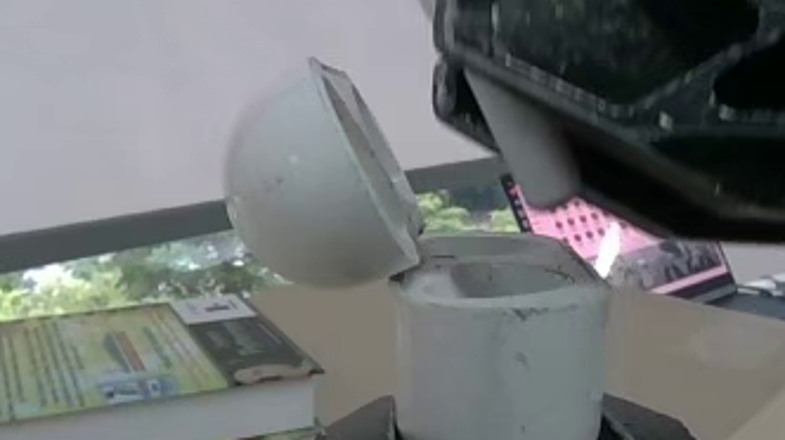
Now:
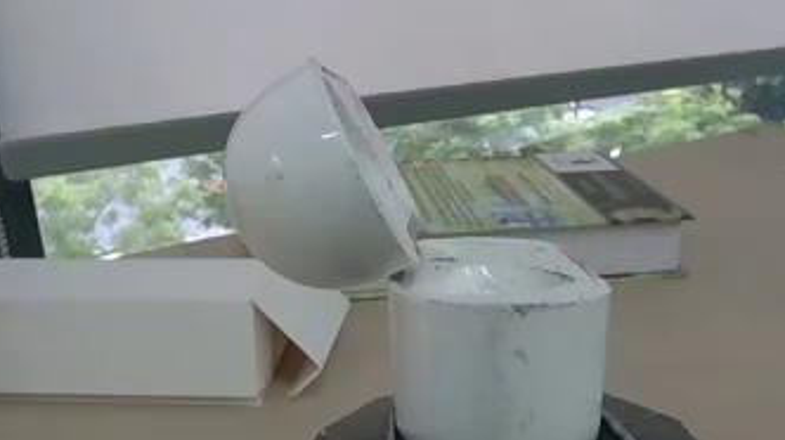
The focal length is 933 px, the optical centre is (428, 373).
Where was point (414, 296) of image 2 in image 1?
moved
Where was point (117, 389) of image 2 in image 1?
out of view
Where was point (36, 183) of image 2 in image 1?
out of view
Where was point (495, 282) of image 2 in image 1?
moved
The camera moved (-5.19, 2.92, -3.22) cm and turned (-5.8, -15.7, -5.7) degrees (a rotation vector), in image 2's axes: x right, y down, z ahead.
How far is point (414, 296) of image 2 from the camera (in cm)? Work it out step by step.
Match in image 1: it moved, so can't triangulate
Depth ≈ 8.1 cm
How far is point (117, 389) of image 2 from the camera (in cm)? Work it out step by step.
Match in image 1: out of view, so can't triangulate
Depth ≈ 44.3 cm
